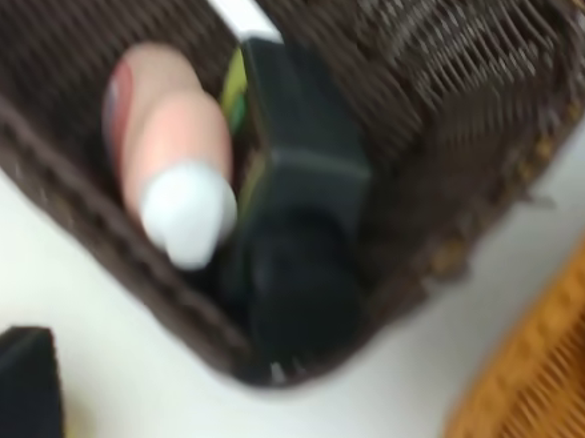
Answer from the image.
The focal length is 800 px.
- left or right the dark pump bottle near (287, 269): left
- tool tip to the dark pump bottle near (287, 269) along axis (metres): 0.097
